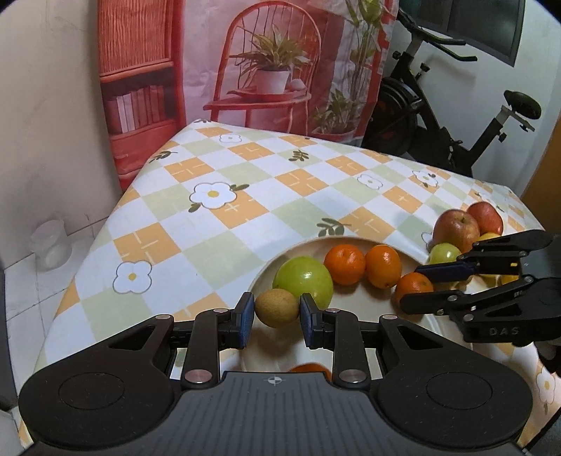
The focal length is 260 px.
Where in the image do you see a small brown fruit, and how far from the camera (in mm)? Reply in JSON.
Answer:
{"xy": [277, 308], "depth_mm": 147}

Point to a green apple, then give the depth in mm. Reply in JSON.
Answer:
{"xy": [304, 281], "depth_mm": 177}

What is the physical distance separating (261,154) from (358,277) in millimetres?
267

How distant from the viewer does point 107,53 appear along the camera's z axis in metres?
0.391

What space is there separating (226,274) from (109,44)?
1.932 ft

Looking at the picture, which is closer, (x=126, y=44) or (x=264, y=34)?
(x=126, y=44)

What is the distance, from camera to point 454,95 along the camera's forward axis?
1.101 metres

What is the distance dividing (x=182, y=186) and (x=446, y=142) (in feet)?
4.023

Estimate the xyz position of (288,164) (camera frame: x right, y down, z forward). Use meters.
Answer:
(0.020, -0.110, 0.389)

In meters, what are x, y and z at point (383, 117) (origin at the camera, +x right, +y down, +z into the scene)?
(0.605, -0.665, 1.269)

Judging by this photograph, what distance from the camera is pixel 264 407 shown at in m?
0.050

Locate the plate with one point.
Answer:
(354, 310)

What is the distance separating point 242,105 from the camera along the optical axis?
758 mm

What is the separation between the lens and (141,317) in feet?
0.610

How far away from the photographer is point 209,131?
457 millimetres

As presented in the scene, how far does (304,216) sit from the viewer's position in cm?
30.1

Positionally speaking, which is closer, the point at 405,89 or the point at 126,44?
the point at 126,44

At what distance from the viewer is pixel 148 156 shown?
640 millimetres

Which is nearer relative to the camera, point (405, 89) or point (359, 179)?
point (359, 179)

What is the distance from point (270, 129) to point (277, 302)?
0.859 metres
